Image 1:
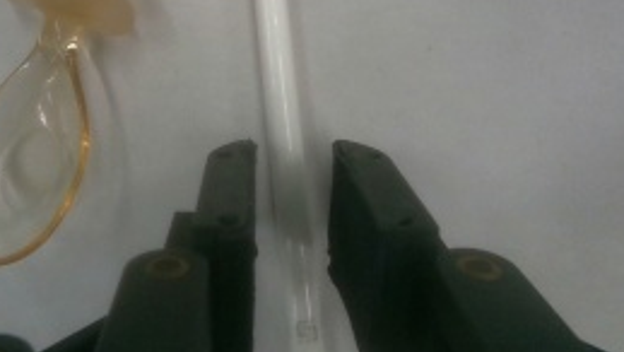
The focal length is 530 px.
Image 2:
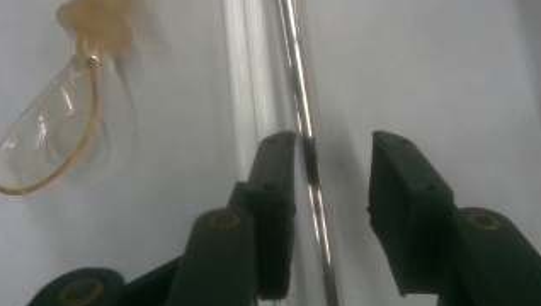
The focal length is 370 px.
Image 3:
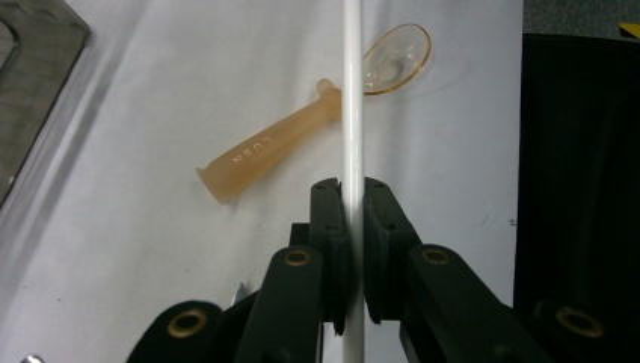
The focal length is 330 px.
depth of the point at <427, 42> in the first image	11 centimetres
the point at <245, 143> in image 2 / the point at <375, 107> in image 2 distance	5 centimetres
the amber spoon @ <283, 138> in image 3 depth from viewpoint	15 centimetres
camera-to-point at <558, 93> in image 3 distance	23 centimetres
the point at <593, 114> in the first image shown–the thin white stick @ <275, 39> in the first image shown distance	7 centimetres
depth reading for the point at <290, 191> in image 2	7 centimetres
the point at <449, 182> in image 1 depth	12 centimetres
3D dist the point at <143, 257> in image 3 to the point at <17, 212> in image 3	7 centimetres
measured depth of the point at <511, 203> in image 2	12 centimetres
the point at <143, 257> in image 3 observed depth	15 centimetres
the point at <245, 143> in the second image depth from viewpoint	12 centimetres
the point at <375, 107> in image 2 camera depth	12 centimetres
